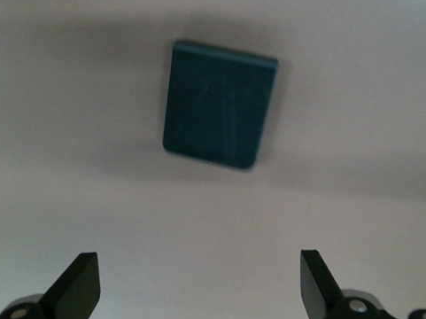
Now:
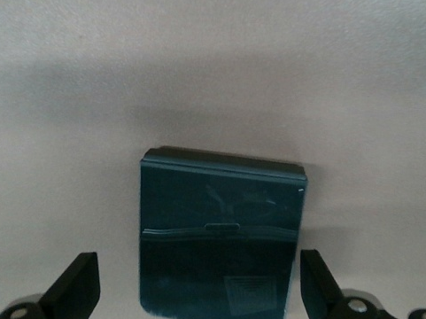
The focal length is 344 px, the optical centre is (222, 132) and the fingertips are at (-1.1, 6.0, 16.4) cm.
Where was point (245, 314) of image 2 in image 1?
[232, 152]
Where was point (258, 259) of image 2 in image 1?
[242, 115]
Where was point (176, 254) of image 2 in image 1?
[190, 110]
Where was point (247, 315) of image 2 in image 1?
[233, 154]
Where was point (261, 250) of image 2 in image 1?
[245, 109]
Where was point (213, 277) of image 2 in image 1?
[213, 126]
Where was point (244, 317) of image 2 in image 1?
[231, 155]
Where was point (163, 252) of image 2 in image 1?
[182, 109]
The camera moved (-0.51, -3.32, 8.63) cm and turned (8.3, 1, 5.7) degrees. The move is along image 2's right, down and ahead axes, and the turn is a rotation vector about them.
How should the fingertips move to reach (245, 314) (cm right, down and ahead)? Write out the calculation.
In image 1: (232, 152)
Lens distortion: small
Corrected for the turn = (232, 152) rotated by (-8.3, -1, -5.7) degrees = (231, 202)
Shift in y = 202 - 314 = -112 px
Pixels from centre = 202 - 132 = 70 px
Depth = (focal length * move down - pixels from centre * move ahead) / shift = (344 * (-3.32) - 70 * 8.63) / (-112) = (-1142.08 - 604.1) / (-112) = -1746.18 / (-112) = 15.6 cm
Right of the camera = (x - centre x) * depth / focal length = (245 - 222) * 15.6 / 344 = 1.0 cm
Down from the camera = (y - centre y) * depth / focal length = (314 - 132) * 15.6 / 344 = 8.3 cm
Offset = (right, down, depth) - fingertips = (1.0, 8.3, 15.6) - (-1.1, 6.0, 16.4) = (2.1, 2.3, -0.8) cm
If I closed now, would that point be between the fingertips? no
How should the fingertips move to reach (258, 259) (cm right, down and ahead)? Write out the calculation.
In image 1: (242, 115)
Lens distortion: small
Corrected for the turn = (242, 115) rotated by (-8.3, -1, -5.7) degrees = (237, 163)
Shift in y = 163 - 259 = -96 px
Pixels from centre = 163 - 132 = 31 px
Depth = (focal length * move down - pixels from centre * move ahead) / shift = (344 * (-3.32) - 31 * 8.63) / (-96) = (-1142.08 - 267.53) / (-96) = -1409.61 / (-96) = 14.7 cm
Right of the camera = (x - centre x) * depth / focal length = (258 - 222) * 14.7 / 344 = 1.5 cm
Down from the camera = (y - centre y) * depth / focal length = (259 - 132) * 14.7 / 344 = 5.4 cm
Offset = (right, down, depth) - fingertips = (1.5, 5.4, 14.7) - (-1.1, 6.0, 16.4) = (2.6, -0.6, -1.7) cm
If I closed now, would that point be between the fingertips? maybe
